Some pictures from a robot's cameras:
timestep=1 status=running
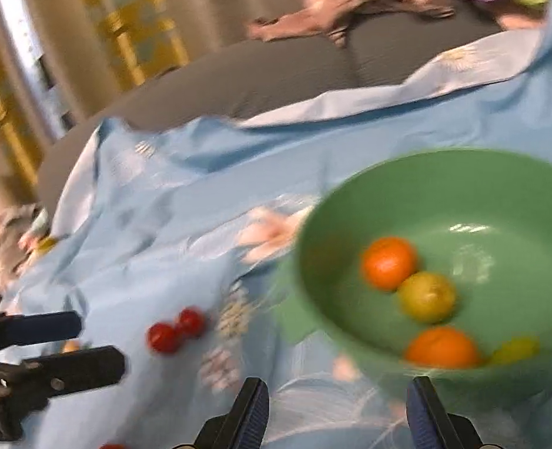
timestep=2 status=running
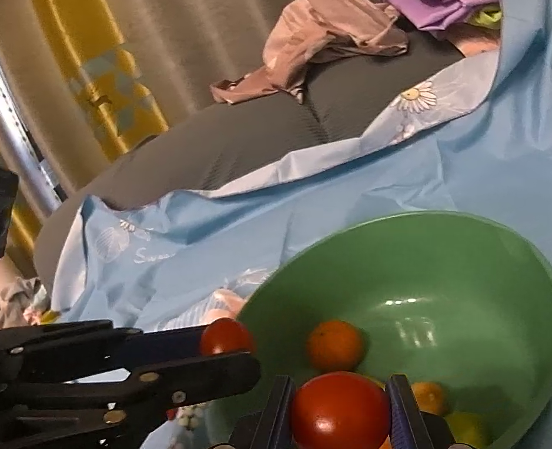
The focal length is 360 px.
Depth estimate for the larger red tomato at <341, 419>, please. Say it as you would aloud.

Nine centimetres.

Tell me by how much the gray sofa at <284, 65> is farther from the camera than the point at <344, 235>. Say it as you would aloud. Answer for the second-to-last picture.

Thirty-three centimetres.

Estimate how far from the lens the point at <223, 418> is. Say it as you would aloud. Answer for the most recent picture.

Eighteen centimetres.

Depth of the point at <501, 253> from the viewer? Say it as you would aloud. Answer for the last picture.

Twenty centimetres.

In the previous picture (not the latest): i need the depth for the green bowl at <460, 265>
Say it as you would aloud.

Twenty-five centimetres.

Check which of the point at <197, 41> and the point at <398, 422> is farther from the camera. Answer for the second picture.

The point at <197, 41>.

